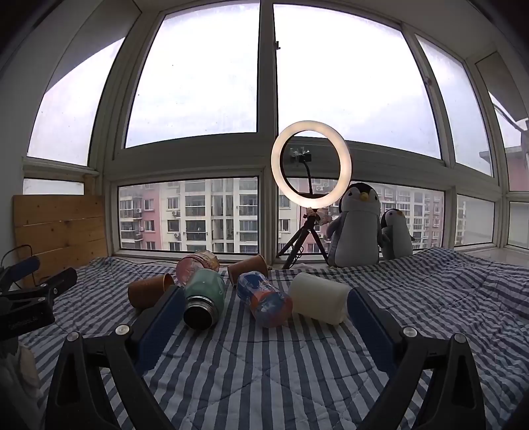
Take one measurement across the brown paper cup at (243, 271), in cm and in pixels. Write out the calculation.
True size ≈ 9.4 cm
Edge pixels: (228, 276), (266, 264)
Size in the image = √((266 − 228)² + (276 − 264)²) = 40 px
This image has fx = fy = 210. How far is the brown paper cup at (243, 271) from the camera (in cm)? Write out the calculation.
Depth = focal length × true size ÷ size in the image = 210 × 9.4 ÷ 40 = 49.4 cm
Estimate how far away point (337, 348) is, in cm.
23.9
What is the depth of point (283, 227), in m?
0.74
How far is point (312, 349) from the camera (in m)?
0.24
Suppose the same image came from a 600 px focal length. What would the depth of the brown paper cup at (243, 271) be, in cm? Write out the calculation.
Depth = focal length × true size ÷ size in the image = 600 × 9.4 ÷ 40 = 141.0 cm
